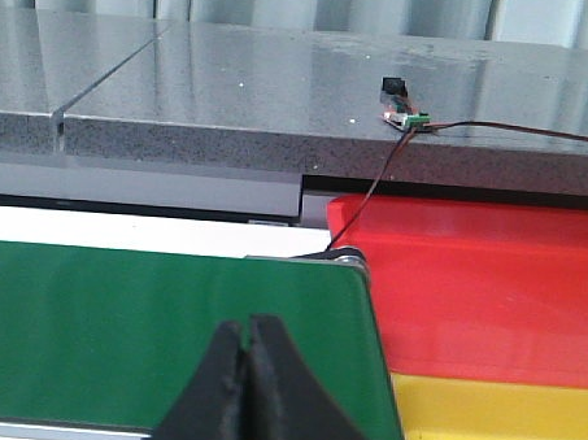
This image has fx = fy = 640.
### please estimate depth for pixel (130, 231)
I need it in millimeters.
568

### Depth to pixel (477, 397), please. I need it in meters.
0.376

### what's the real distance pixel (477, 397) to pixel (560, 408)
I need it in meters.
0.045

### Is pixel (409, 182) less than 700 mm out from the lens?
Yes.

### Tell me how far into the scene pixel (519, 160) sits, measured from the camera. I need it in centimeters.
56.8

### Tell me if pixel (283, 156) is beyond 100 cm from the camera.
No.

